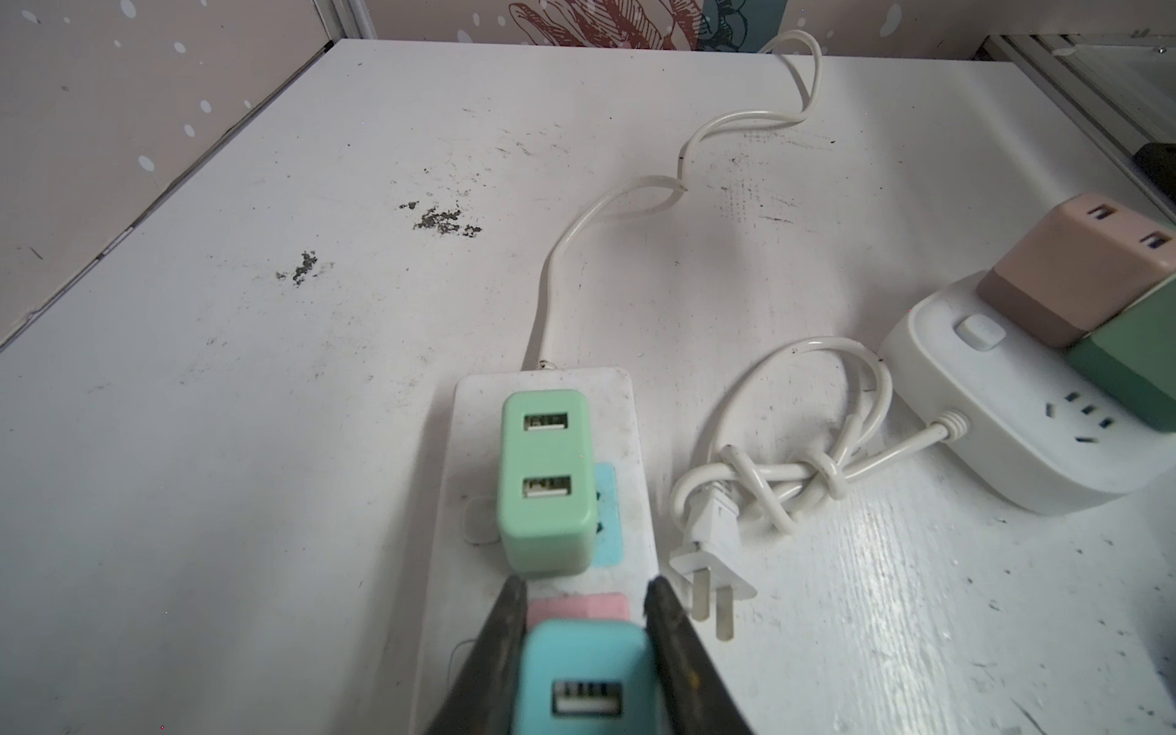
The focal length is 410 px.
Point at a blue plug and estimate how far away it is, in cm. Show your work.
Position in the image: (582, 674)
Edge pixels: (519, 677), (656, 677)
Span in pixels = 656 - 519 = 137 px
True span: about 2.4 cm
Distance = focal length * true span / span in pixels = 410 * 2.4 / 137 = 7.2 cm
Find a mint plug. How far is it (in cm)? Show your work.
Position in the image: (544, 476)
Edge pixels: (498, 485), (594, 480)
Span in pixels = sqrt((594 - 498)^2 + (485 - 480)^2) = 96 px
True span: about 2.5 cm
Distance = focal length * true span / span in pixels = 410 * 2.5 / 96 = 10.7 cm
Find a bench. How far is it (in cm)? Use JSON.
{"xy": [255, 381], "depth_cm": 21.9}
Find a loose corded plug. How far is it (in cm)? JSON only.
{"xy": [706, 559], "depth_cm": 14.1}
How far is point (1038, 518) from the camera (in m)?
0.17
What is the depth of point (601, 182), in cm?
30.9
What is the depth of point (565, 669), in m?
0.07
